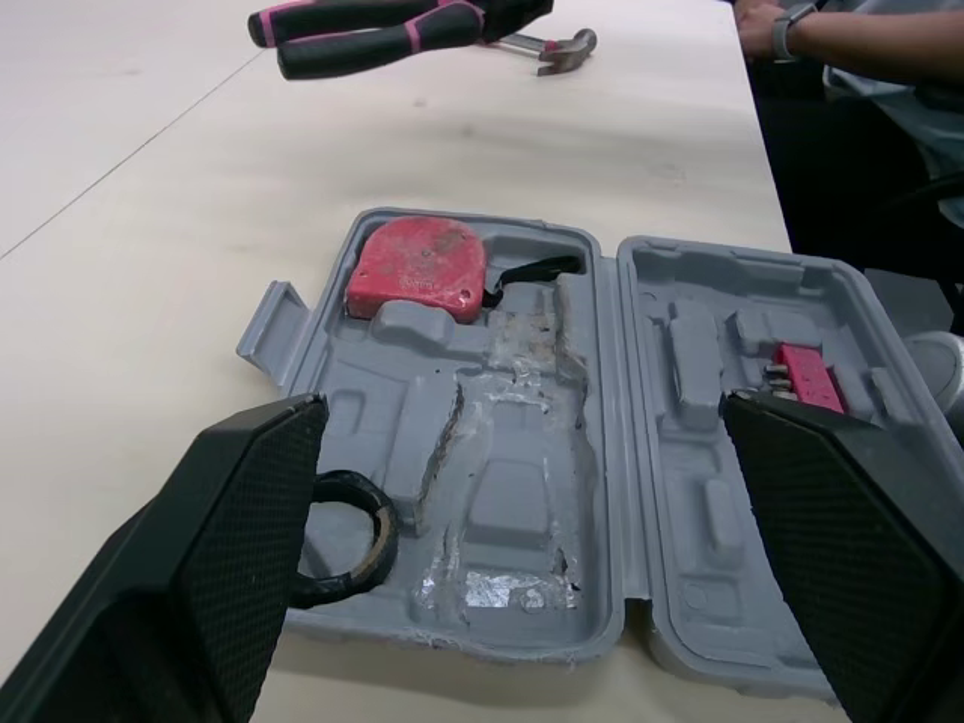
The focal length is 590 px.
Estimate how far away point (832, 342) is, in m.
0.27
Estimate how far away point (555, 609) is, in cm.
17.9
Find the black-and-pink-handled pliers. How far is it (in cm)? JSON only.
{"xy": [326, 38], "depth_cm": 28.1}
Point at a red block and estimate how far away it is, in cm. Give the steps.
Position in the image: (424, 259)
Opposite edges: (357, 266), (484, 270)
Span in the image = sqrt((484 - 357)^2 + (270 - 266)^2) = 127 px
Actual span ≈ 5.7 cm
Distance = focal length * actual span / span in the image = 590 * 5.7 / 127 = 26.5 cm
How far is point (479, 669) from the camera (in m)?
0.17
